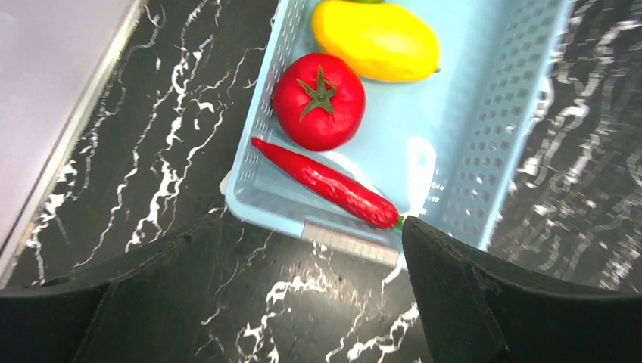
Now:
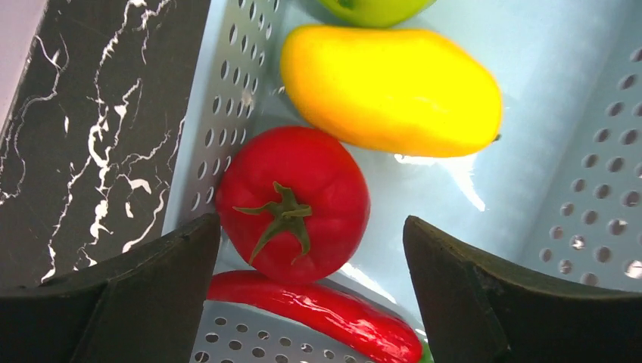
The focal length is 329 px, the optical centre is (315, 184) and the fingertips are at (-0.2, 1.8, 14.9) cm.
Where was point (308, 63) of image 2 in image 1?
[331, 16]
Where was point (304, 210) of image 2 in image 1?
[331, 92]
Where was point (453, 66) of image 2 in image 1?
[410, 23]
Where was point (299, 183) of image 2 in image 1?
[327, 79]
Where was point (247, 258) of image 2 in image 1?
[293, 126]
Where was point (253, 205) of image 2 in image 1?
[299, 93]
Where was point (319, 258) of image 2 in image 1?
[336, 128]
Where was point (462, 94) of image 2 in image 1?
[415, 38]
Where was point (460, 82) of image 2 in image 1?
[414, 32]
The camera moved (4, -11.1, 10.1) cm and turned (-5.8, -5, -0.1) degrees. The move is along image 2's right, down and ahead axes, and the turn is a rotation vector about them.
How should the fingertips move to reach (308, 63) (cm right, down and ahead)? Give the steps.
In image 1: (331, 16)
Lens distortion: small
Without the rotation = (331, 16) rotated by (5.8, 5, 0.1) degrees = (362, -30)
Shift in y = -30 - 63 = -93 px
Pixels from centre = -30 - 184 = -214 px
Depth = (focal length × move down - pixels from centre × move ahead) / shift = (329 × (-11.1) - (-214) × 10.1) / (-93) = (-3651.9 - (-2161.4)) / (-93) = -1490.5 / (-93) = 16.0 cm
Right of the camera = (x - centre x) × depth / focal length = (308 - 315) × 16.0 / 329 = -0.3 cm
Down from the camera = (y - centre y) × depth / focal length = (63 - 184) × 16.0 / 329 = -5.9 cm
From the fingertips = (right, down, depth) - fingertips = (-0.3, -5.9, 16.0) - (-0.2, 1.8, 14.9) = (-0.1, -7.7, 1.1) cm
Would closing now pinch that exact spot? no
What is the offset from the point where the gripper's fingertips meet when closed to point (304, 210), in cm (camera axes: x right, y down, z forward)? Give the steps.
In image 1: (331, 92)
Lens distortion: small
Without the rotation = (331, 92) rotated by (5.8, 5, 0.1) degrees = (361, 54)
Shift in y = 54 - 210 = -156 px
Pixels from centre = 54 - 184 = -130 px
Depth = (focal length × move down - pixels from centre × move ahead) / shift = (329 × (-11.1) - (-130) × 10.1) / (-156) = (-3651.9 - (-1313)) / (-156) = -2338.9 / (-156) = 15.0 cm
Right of the camera = (x - centre x) × depth / focal length = (304 - 315) × 15.0 / 329 = -0.5 cm
Down from the camera = (y - centre y) × depth / focal length = (210 - 184) × 15.0 / 329 = 1.2 cm
From the fingertips = (right, down, depth) - fingertips = (-0.5, 1.2, 15.0) - (-0.2, 1.8, 14.9) = (-0.3, -0.6, 0.1) cm
Would closing now pinch that exact spot? yes
